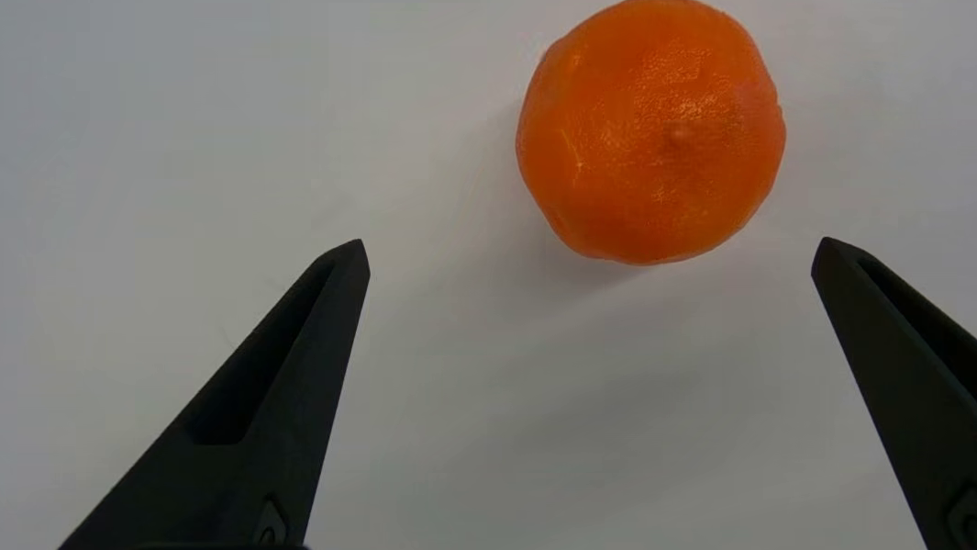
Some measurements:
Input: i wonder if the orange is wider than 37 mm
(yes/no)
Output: yes
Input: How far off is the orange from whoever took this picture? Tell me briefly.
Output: Roughly 140 mm.
